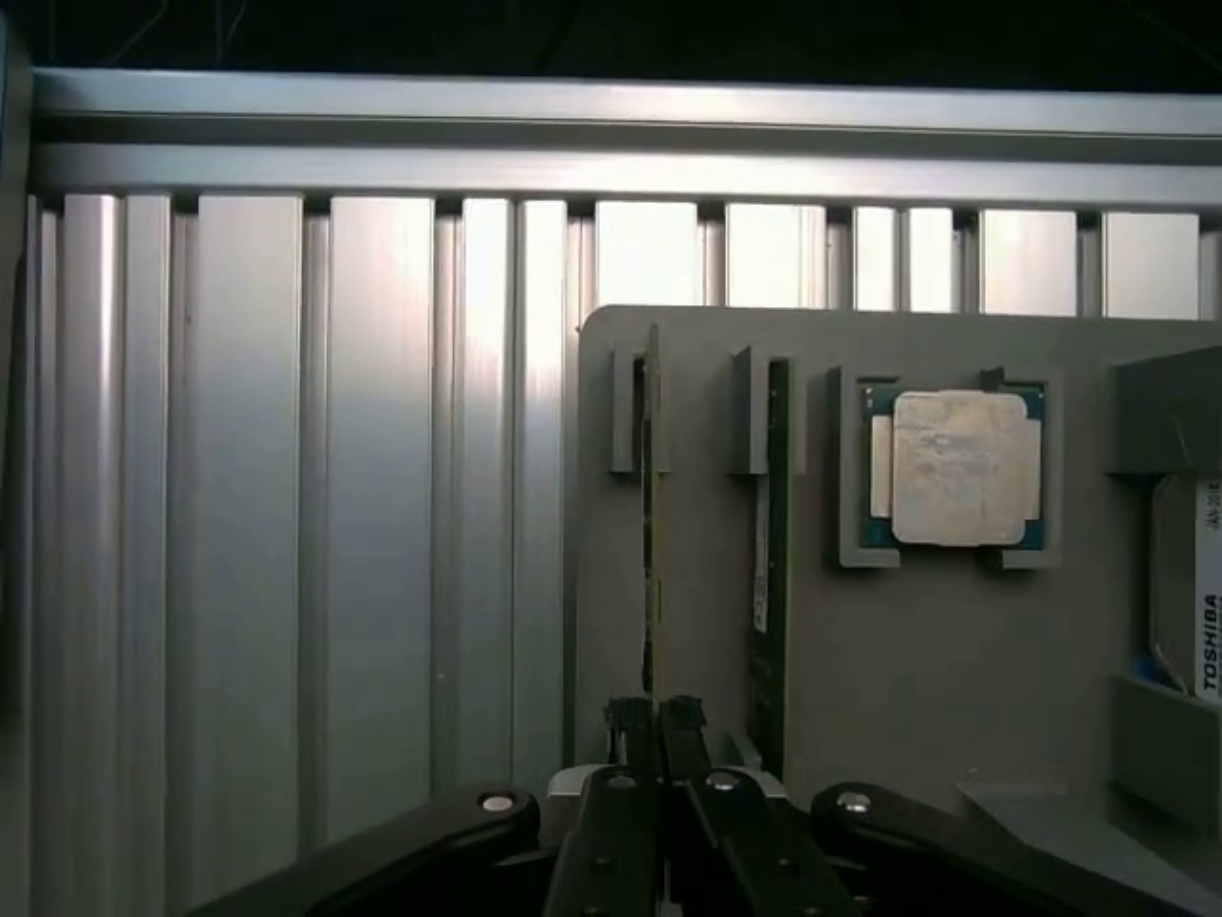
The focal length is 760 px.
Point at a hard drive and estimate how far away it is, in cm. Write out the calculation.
Position in the image: (1196, 614)
Edge pixels: (1185, 476), (1185, 690)
Span in pixels = 690 − 476 = 214 px
Real span ≈ 5.9 cm
Distance from the camera = focal length × real span ÷ span in pixels = 760 × 5.9 ÷ 214 = 21.0 cm
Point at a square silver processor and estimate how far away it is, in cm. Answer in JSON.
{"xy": [949, 469], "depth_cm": 20.9}
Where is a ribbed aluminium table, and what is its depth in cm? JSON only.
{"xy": [287, 537], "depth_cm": 22.4}
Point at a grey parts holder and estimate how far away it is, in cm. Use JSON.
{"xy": [919, 669], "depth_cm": 22.1}
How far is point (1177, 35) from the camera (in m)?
1.108
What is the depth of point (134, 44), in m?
1.062
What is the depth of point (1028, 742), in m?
0.223
